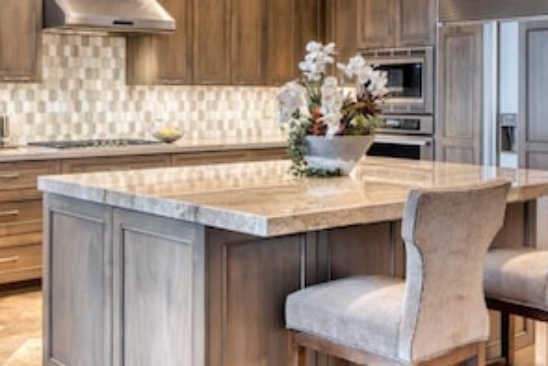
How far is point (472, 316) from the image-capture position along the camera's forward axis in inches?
104

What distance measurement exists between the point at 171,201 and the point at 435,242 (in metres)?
0.81

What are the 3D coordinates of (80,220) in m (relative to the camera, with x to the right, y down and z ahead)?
(-0.74, 0.14, 3.08)

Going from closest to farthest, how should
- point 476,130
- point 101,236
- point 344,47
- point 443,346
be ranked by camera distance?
point 443,346 → point 101,236 → point 476,130 → point 344,47

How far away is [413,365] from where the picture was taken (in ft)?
8.02

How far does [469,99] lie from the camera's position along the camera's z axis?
6020mm

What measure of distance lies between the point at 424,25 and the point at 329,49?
324cm

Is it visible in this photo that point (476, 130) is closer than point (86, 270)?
No

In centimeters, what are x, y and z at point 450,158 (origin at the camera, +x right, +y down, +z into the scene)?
(129, -18, 617)

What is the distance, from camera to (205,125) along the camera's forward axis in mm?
7001

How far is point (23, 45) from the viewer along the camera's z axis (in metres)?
5.35

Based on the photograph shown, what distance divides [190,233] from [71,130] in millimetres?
3724

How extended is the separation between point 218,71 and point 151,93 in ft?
1.90

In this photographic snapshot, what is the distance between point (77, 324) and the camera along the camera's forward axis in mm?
3158

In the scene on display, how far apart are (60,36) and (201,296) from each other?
388 cm

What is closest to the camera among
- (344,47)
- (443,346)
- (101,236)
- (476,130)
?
(443,346)

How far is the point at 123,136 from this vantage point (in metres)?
6.35

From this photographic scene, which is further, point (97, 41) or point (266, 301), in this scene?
point (97, 41)

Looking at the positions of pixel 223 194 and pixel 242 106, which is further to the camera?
pixel 242 106

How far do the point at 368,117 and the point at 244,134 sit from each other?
12.9 ft

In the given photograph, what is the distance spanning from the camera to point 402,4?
6.54 m

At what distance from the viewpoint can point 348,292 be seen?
266cm

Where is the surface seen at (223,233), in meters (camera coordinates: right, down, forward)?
(-0.16, 0.16, 2.60)
